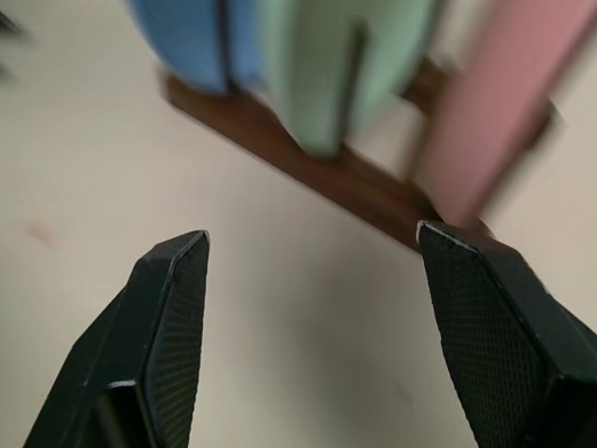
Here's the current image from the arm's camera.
Would you say the rack at (x=322, y=165) lies more than 0.1 m from where the camera is? If something is missing from the image, reply "unknown".
Yes
Tell me: the point at (x=484, y=314) or the point at (x=426, y=268), which is nearer the camera?
In this photo, of the point at (x=484, y=314) and the point at (x=426, y=268), the one closer to the camera is the point at (x=484, y=314).
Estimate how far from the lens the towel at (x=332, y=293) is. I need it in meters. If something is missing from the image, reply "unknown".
unknown
